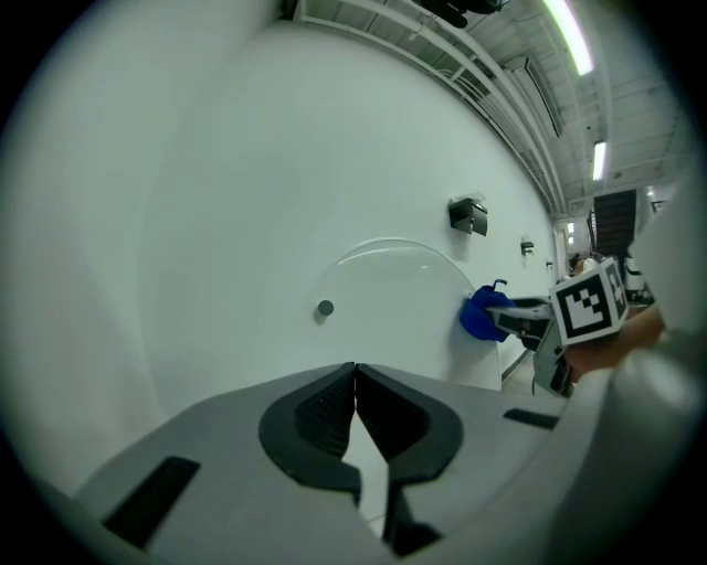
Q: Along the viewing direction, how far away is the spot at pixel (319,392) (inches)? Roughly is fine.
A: 3
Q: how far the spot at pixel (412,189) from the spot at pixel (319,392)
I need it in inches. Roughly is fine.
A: 27
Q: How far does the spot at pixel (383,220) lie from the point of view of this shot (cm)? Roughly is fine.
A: 51
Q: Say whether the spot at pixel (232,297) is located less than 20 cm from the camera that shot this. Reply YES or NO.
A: NO
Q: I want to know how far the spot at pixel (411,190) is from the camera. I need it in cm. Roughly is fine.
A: 56
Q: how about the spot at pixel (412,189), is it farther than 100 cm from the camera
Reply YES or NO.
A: NO
